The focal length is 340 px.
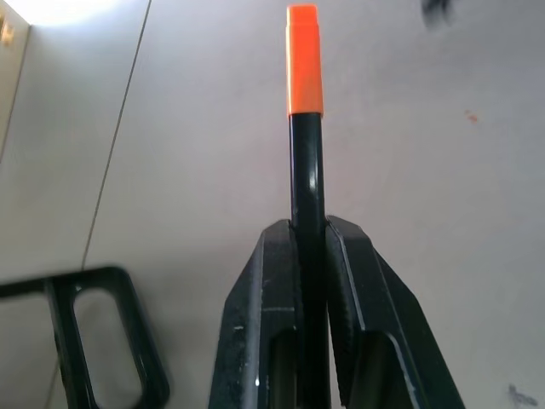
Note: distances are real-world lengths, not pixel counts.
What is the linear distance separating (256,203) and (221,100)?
79 mm

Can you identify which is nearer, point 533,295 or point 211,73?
point 533,295

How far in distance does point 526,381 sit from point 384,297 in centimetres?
9.2

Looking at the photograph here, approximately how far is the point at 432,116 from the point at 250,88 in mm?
106

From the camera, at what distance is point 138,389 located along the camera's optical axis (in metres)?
0.148

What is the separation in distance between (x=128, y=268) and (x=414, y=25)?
0.207 meters

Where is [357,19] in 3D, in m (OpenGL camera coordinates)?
(0.051, 0.113, -0.202)

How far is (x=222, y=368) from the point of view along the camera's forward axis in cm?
5.6

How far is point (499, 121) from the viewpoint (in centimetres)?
15.1

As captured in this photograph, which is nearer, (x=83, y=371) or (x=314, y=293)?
(x=314, y=293)

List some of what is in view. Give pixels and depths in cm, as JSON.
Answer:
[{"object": "orange-ended pen", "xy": [305, 153], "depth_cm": 9.1}]

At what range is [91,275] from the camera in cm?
17.4

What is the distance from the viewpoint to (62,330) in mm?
143

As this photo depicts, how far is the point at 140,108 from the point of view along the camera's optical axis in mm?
236

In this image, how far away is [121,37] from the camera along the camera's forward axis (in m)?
0.281

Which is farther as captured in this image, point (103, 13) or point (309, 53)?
point (103, 13)

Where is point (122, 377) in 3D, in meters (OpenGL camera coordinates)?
(-0.068, -0.078, -0.151)

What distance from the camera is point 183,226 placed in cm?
18.3
